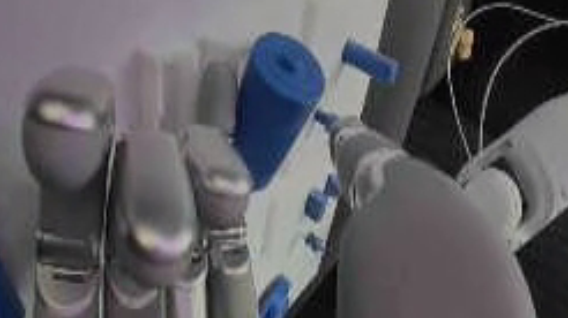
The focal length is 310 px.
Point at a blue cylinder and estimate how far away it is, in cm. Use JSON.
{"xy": [275, 100], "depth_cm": 13.0}
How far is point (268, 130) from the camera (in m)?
0.140
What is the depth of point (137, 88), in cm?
11.9
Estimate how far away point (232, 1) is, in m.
0.138
